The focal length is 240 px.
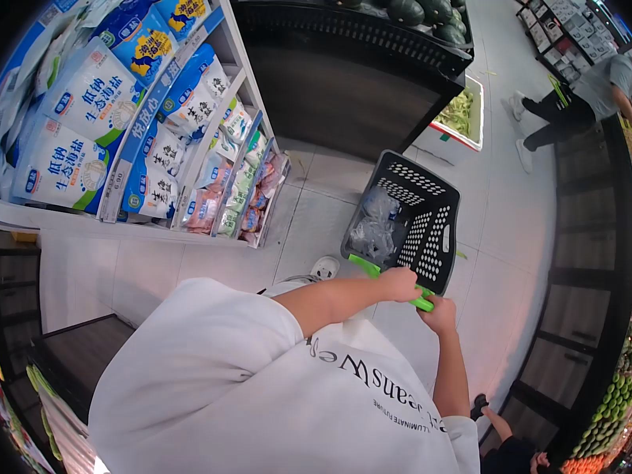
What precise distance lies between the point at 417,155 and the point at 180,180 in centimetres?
132.9

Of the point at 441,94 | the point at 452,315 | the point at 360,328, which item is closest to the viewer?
the point at 360,328

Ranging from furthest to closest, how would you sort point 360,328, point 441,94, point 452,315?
point 441,94
point 452,315
point 360,328

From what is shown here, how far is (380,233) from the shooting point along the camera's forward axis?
0.997 m

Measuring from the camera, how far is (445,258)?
0.793 meters

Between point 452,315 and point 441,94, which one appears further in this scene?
point 441,94

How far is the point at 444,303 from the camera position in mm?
479

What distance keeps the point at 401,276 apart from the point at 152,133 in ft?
2.002

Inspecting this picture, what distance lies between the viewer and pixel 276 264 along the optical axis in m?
1.335

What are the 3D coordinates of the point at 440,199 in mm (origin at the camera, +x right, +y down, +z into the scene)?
(544, -170, 964)

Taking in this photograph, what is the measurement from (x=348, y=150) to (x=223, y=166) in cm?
93.5

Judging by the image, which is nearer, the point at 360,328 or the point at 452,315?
the point at 360,328

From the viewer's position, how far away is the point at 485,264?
1.342 metres

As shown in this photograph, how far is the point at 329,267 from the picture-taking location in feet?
4.138

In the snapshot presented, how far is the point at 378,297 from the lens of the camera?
1.353ft

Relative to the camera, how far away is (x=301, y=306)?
0.840 feet

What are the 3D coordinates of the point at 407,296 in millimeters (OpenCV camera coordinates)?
(188, 121, 465)

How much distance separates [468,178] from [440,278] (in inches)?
39.74

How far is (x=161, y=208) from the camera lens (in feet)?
1.485

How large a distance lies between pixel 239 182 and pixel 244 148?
0.210 metres

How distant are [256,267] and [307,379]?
1.204 meters

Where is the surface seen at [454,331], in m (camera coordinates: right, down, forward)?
(0.297, 0.201, 0.434)
